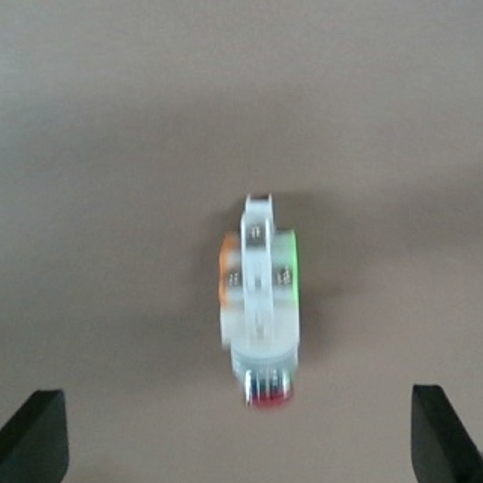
**Straight-line distance, gripper fingertips to the red button at (x=269, y=399)? Reply in plain English.**
About 7.5 cm from the red button at (x=269, y=399).

